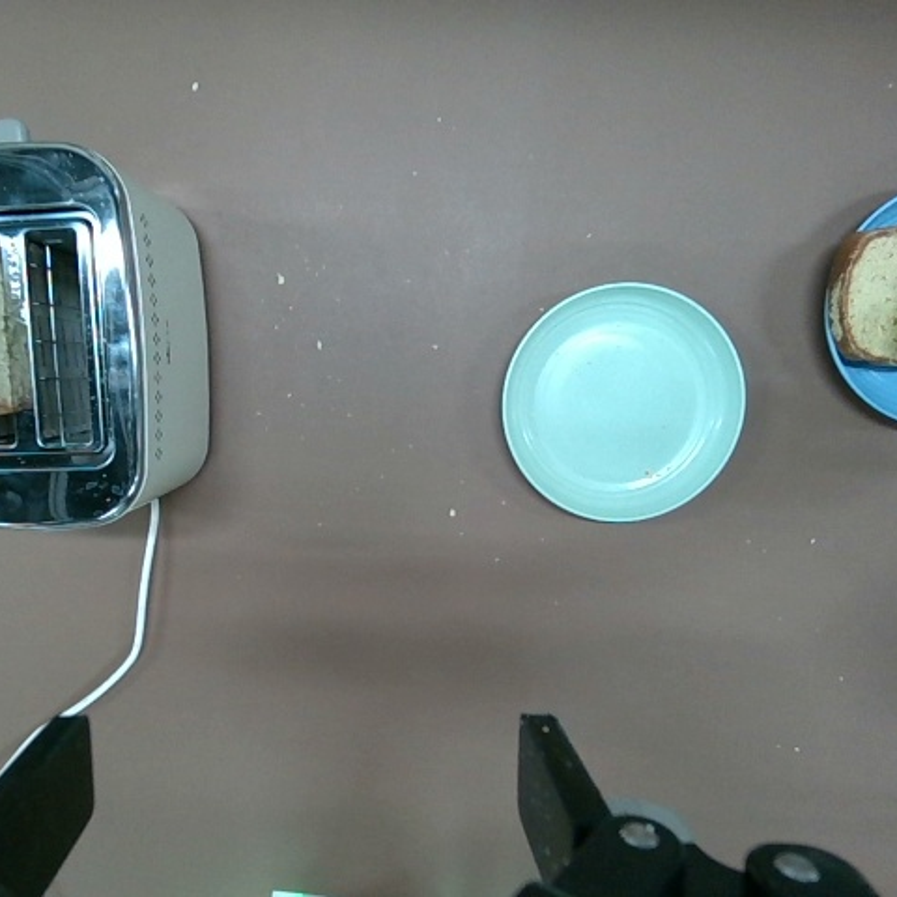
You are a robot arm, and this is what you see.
### Suppose a hand presses on the camera-view right side of the silver toaster and shoves it sideways; will the silver toaster go toward the gripper or away from the gripper? Answer in JSON.
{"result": "away from the gripper"}

### With x increasing rightward, is the step dx from the silver toaster to the image centre positive? Answer in JSON.
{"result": "yes"}

